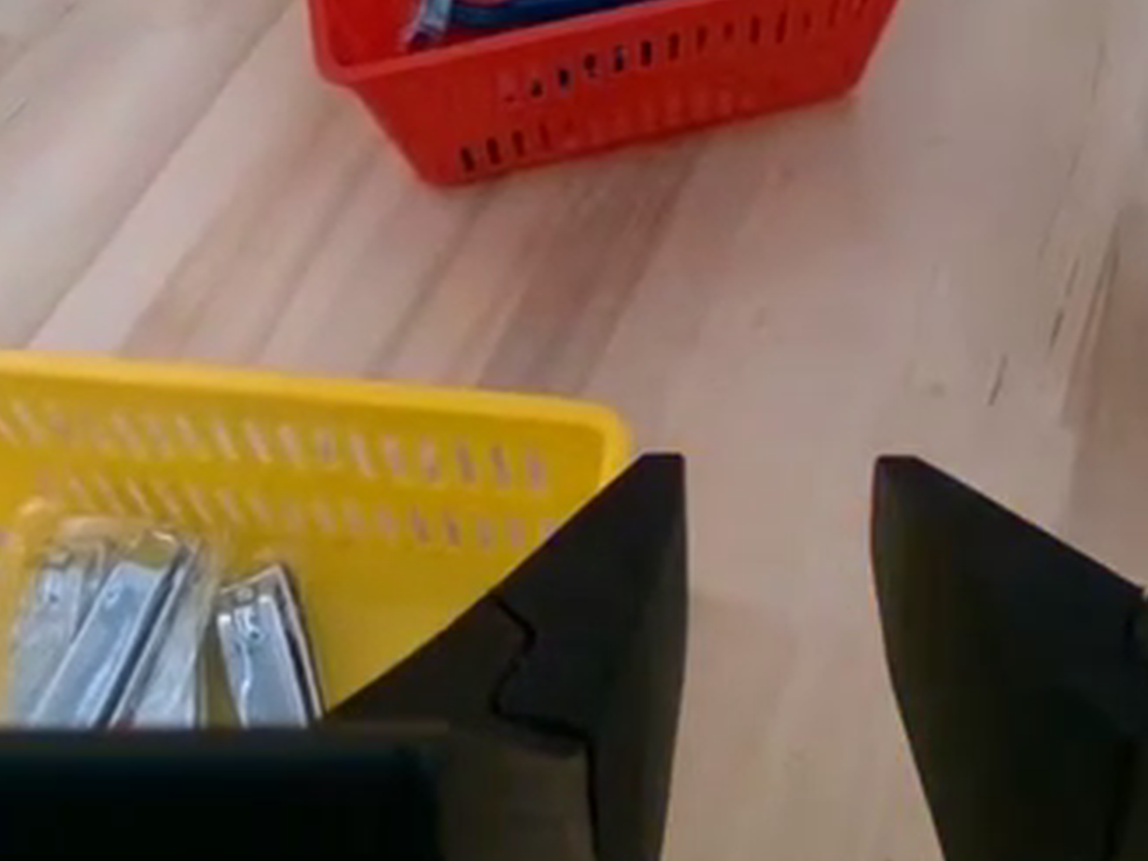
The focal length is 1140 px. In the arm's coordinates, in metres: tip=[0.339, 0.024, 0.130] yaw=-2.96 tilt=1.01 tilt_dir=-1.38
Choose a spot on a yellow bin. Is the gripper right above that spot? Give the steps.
Yellow bin: pixel (386, 484)
Where the gripper would land: (748, 851)
Offset right in the image ≈ -0.070 m
Offset up in the image ≈ 0.059 m
Image right, in the arm's axes = (cos(yaw), sin(yaw)) = (cos(-2.96), sin(-2.96)) = (-0.984, -0.181)
Image up, in the arm's axes = (-sin(yaw), cos(yaw)) = (0.181, -0.984)
Move = offset right × image right + offset up × image up = -0.070 × (-0.984, -0.181) + 0.059 × (0.181, -0.984) = (0.080, -0.045) m
Target = tip + move = (0.339, 0.024) + (0.080, -0.045) = (0.419, -0.021) m
Length of the move = √(0.080² + (-0.045)²) = 0.092 m
Lined up (within 0.02 m)? 0.092 ≥ 0.02, so no
